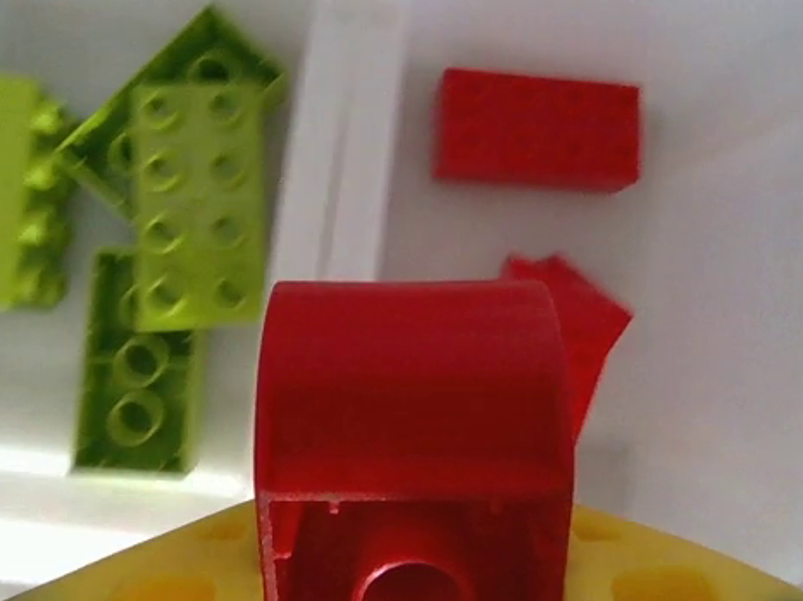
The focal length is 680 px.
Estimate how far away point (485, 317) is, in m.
0.068
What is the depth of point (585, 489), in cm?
22.1
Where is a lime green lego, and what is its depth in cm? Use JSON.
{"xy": [6, 229], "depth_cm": 18.0}
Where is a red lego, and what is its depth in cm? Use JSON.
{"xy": [412, 441], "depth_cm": 6.2}
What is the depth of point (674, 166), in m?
0.228
